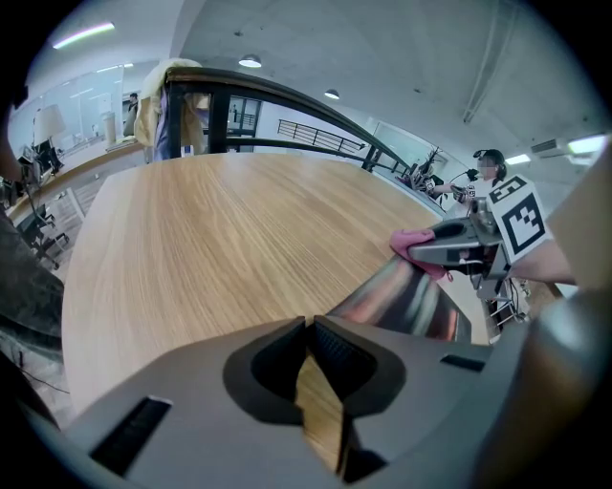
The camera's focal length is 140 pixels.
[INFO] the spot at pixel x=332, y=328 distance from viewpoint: 0.085m
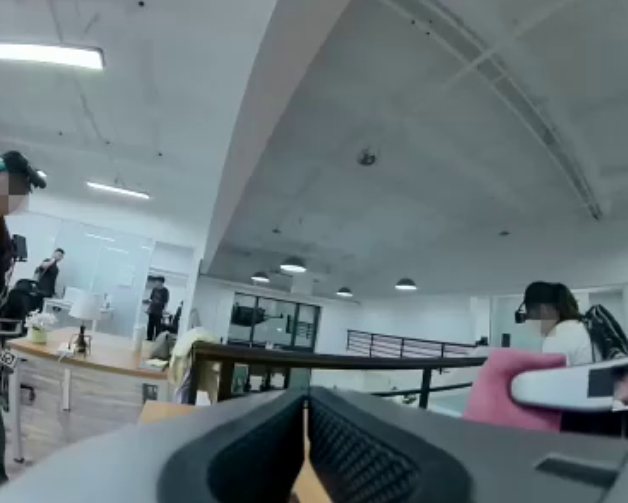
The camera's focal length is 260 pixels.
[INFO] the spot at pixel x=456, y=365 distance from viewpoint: 1.810m
